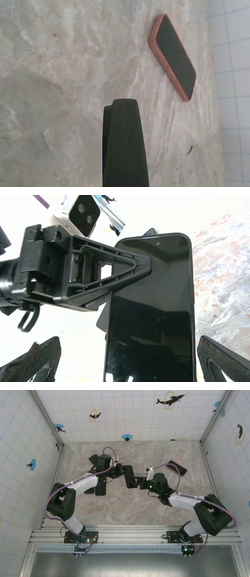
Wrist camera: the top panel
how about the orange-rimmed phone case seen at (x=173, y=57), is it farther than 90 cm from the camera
No.
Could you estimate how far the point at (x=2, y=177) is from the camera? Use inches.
7.9
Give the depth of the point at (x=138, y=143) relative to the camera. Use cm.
8.4
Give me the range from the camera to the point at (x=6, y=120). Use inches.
8.3
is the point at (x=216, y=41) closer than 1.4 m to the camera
Yes.
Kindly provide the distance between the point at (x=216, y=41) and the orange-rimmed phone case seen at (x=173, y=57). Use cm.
31.7
